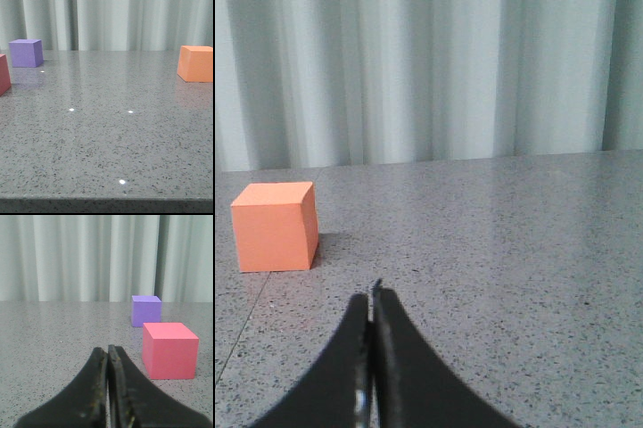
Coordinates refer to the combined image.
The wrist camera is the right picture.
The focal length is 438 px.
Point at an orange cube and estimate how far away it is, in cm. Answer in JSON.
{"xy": [274, 226], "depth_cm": 36.5}
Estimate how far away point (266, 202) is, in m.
0.36
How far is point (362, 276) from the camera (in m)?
0.36
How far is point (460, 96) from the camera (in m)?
0.67
